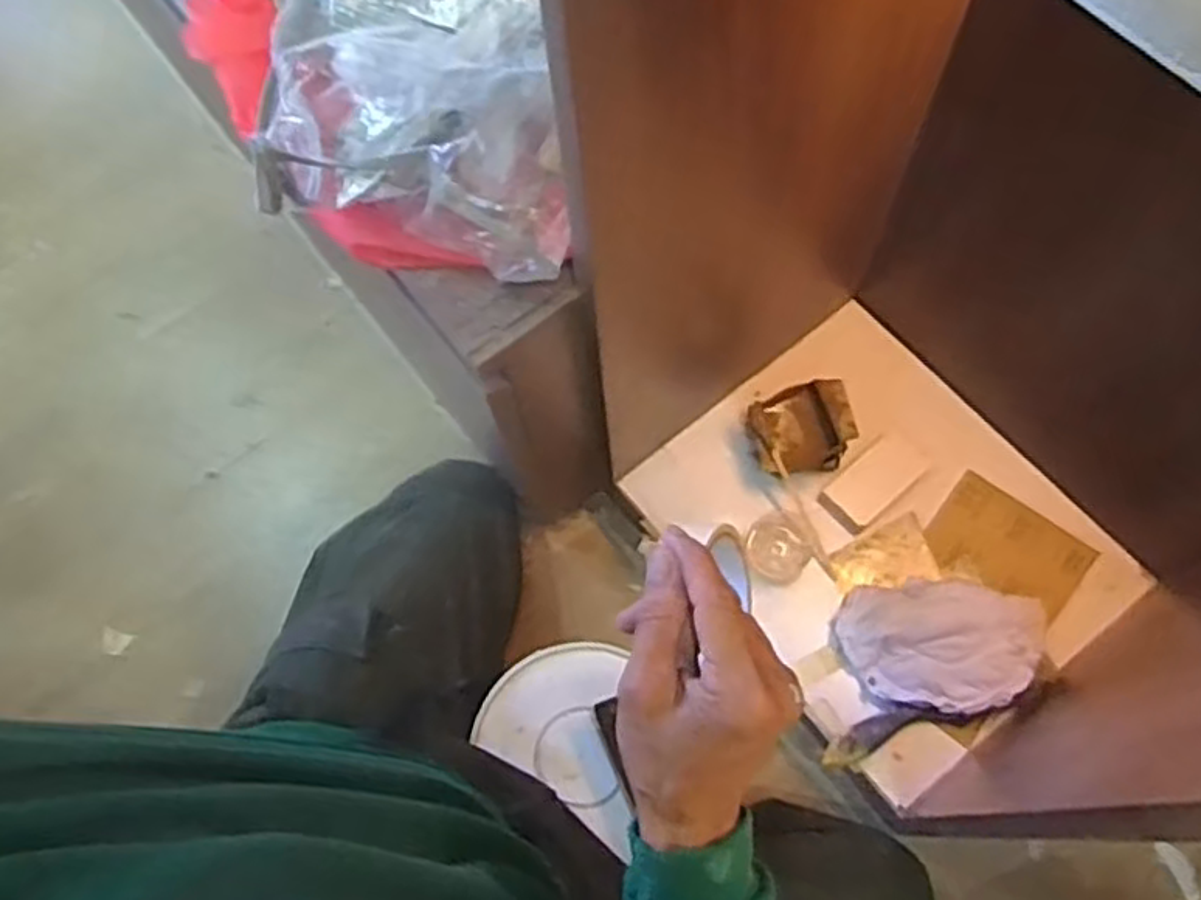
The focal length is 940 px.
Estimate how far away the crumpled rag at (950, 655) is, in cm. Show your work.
Opposite edges: (830, 628), (1043, 659)
Real span ≈ 19.1 cm
Apparent span = √((1043 - 830)² + (659 - 628)²) = 215 px
Distance from the camera = focal length × real span / apparent span = 940 × 19.1 / 215 = 83.5 cm
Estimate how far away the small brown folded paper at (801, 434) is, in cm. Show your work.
Opposite edges: (752, 448), (854, 416)
Real span ≈ 10.3 cm
Apparent span = √((854 - 752)² + (448 - 416)²) = 107 px
Distance from the camera = focal length × real span / apparent span = 940 × 10.3 / 107 = 90.5 cm
